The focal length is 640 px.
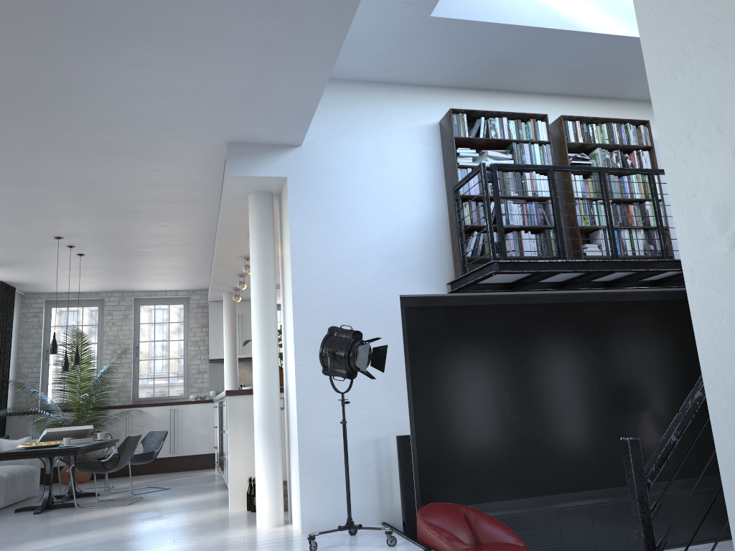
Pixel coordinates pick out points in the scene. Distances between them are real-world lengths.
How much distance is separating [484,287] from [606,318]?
4.64ft

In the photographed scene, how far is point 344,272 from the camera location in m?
5.66

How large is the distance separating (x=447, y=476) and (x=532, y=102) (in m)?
3.81

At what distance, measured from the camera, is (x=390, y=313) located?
5679 millimetres

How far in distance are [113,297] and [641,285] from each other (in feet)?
30.9

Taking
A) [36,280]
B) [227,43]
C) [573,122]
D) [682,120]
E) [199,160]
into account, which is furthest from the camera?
[36,280]

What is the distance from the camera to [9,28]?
12.5 ft

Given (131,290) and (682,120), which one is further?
(131,290)

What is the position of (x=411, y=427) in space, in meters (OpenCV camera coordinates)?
(0.39, 1.57, 5.59)

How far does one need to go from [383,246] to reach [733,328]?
4826 millimetres

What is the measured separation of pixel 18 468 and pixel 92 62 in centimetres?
654

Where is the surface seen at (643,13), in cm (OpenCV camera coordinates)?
(53, -45, 121)

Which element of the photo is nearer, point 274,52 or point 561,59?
point 274,52

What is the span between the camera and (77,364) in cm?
876

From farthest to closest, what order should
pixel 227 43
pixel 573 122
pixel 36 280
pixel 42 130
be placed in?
pixel 36 280, pixel 573 122, pixel 42 130, pixel 227 43

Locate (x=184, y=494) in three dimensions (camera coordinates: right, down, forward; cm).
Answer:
(-230, 307, 798)

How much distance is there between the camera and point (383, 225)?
586 cm

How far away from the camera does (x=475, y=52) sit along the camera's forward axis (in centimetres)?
579

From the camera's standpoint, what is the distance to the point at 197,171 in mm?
6279

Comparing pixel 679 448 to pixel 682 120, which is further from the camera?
pixel 679 448

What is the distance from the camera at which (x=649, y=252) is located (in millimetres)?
6250

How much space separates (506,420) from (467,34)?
346 centimetres

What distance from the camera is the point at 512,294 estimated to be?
6.16 metres
